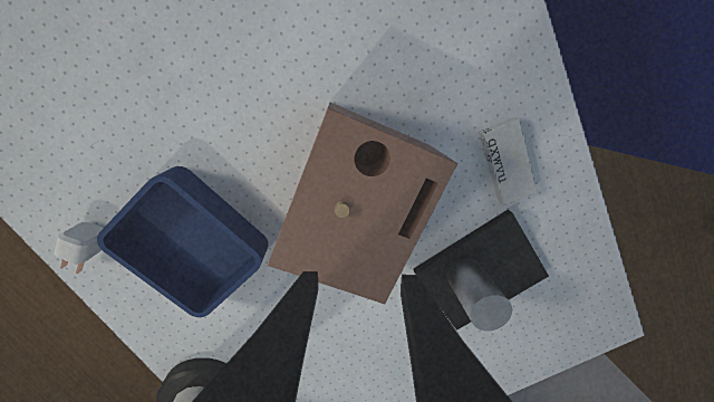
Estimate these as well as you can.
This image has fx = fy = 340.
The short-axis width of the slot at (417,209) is 1.0 cm.
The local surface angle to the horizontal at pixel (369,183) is 0 degrees.
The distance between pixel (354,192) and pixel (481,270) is 15.6 cm.
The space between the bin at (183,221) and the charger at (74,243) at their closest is 1.1 cm.
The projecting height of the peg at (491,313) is 6.3 cm.
